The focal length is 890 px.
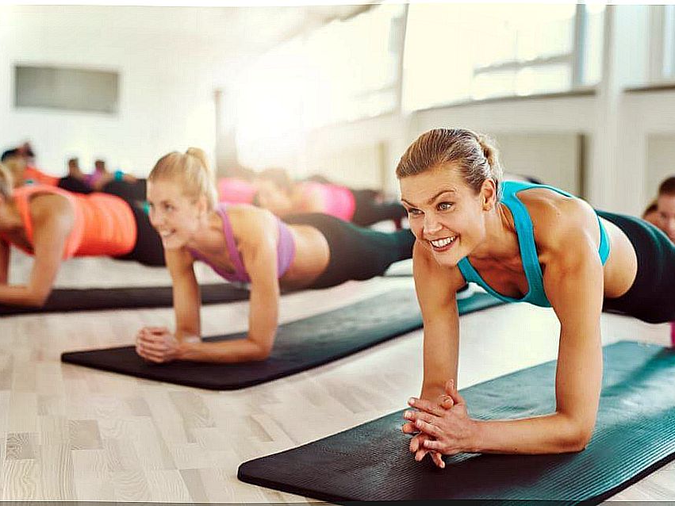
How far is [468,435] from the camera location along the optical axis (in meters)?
1.73

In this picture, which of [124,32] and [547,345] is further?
[124,32]

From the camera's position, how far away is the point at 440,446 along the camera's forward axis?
1.72m

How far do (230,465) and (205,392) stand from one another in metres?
0.62

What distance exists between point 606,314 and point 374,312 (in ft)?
3.27

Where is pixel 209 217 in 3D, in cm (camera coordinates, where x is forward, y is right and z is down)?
(262, -38, -10)

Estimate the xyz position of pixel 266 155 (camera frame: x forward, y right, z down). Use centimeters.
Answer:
(609, -48, -66)

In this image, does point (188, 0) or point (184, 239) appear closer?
point (184, 239)

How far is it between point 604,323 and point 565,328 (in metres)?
1.93

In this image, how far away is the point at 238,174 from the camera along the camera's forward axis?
603 centimetres

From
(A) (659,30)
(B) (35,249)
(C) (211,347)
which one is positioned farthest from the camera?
(A) (659,30)

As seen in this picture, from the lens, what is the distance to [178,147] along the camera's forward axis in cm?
637

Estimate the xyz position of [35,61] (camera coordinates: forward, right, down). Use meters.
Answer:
(6.45, -2.18, -1.38)

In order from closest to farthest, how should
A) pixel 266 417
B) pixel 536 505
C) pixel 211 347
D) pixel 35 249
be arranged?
1. pixel 536 505
2. pixel 266 417
3. pixel 211 347
4. pixel 35 249

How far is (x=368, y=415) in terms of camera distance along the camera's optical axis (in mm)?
2280

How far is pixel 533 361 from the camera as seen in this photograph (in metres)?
2.86

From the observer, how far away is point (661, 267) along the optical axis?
2.34 m

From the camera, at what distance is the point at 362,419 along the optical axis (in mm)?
2234

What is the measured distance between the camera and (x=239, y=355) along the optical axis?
2.70 metres

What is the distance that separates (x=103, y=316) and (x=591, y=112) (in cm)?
319

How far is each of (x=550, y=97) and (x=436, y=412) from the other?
4135 millimetres

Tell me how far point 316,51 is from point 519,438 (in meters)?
4.70

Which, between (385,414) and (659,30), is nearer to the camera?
(385,414)
